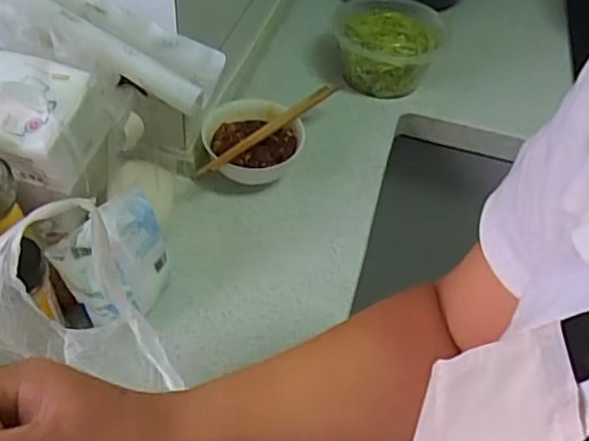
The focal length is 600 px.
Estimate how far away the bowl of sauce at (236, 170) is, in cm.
76.4
